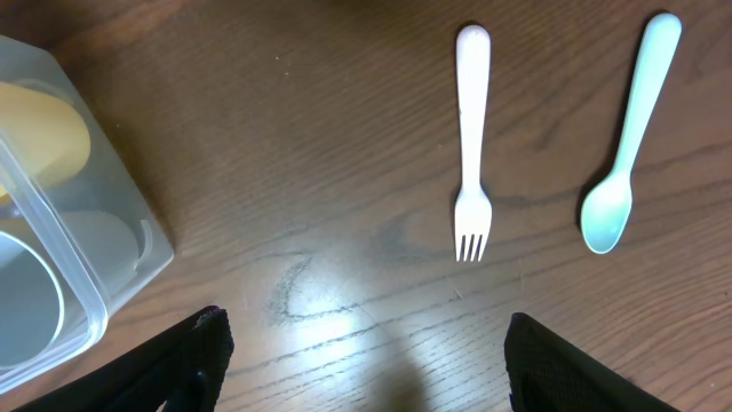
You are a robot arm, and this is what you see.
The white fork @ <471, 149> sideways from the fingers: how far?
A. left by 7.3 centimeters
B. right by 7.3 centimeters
B
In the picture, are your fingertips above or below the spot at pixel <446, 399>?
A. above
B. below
A
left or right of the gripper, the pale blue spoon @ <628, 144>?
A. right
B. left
A
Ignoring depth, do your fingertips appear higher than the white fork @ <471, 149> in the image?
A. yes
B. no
B
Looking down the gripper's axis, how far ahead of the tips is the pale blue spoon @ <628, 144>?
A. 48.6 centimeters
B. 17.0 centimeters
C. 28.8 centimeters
B
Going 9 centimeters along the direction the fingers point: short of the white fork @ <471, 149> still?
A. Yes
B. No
A
